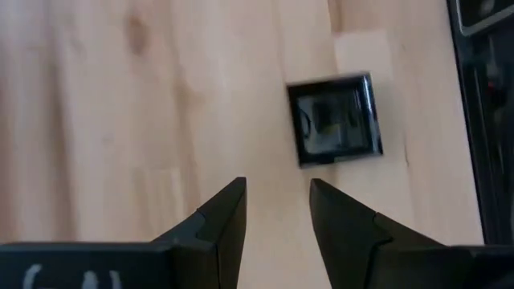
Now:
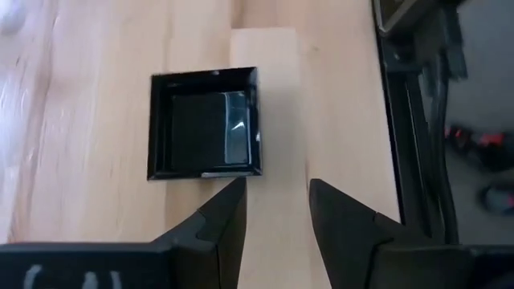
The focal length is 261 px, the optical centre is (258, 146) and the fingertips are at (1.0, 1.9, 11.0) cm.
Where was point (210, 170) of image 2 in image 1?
[339, 155]
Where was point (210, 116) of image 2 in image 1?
[330, 111]
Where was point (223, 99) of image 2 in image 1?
[338, 97]
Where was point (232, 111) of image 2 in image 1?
[347, 105]
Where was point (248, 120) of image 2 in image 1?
[361, 112]
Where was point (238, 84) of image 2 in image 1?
[350, 85]
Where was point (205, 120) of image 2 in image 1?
[327, 115]
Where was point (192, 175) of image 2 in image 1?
[328, 159]
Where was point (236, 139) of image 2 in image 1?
[353, 127]
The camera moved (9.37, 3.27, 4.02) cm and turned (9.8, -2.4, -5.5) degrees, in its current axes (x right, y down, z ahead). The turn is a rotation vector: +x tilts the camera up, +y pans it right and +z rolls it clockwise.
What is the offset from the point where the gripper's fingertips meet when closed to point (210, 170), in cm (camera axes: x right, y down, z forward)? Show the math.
Same point in image 1: (339, 155)
Lens distortion: small
With the camera's turn undone = (339, 155) rotated by (-9.8, 2.4, 5.5) degrees = (350, 209)
Disparity in x = 350 - 210 = 140 px
Pixels from centre = 350 - 258 = 92 px
Depth = (focal length · move right - pixels from centre · move ahead) / disparity = (261 · 9.37 - 92 · 4.02) / 140 = (2445.57 - 369.84) / 140 = 2075.73 / 140 = 14.8 cm
Right of the camera = (x - centre x) · depth / focal length = (210 - 258) · 14.8 / 261 = -2.7 cm
Down from the camera = (y - centre y) · depth / focal length = (170 - 146) · 14.8 / 261 = 1.4 cm
Offset = (right, down, depth) - fingertips = (-2.7, 1.4, 14.8) - (1.0, 1.9, 11.0) = (-3.7, -0.5, 3.8) cm
Between the fingers? no
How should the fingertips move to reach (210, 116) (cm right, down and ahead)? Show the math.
Same point in image 1: (330, 111)
Lens distortion: small
With the camera's turn undone = (330, 111) rotated by (-9.8, 2.4, 5.5) degrees = (342, 163)
Disparity in x = 342 - 210 = 132 px
Pixels from centre = 342 - 258 = 84 px
Depth = (focal length · move right - pixels from centre · move ahead) / disparity = (261 · 9.37 - 84 · 4.02) / 132 = (2445.57 - 337.68) / 132 = 2107.89 / 132 = 16.0 cm
Right of the camera = (x - centre x) · depth / focal length = (210 - 258) · 16.0 / 261 = -2.9 cm
Down from the camera = (y - centre y) · depth / focal length = (116 - 146) · 16.0 / 261 = -1.8 cm
Offset = (right, down, depth) - fingertips = (-2.9, -1.8, 16.0) - (1.0, 1.9, 11.0) = (-3.9, -3.7, 5.0) cm
Between the fingers? no
